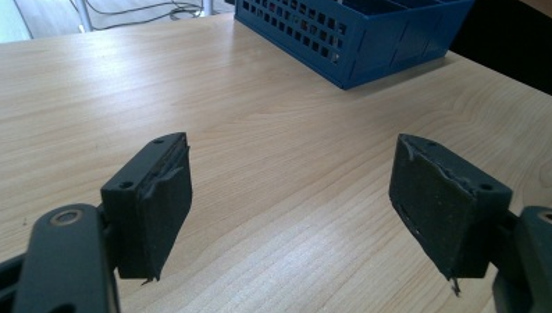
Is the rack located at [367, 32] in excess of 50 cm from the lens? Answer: No.
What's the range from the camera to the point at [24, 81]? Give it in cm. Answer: 30.9 cm.
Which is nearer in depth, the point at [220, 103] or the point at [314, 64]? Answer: The point at [220, 103].
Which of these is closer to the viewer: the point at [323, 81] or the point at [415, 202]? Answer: The point at [415, 202].
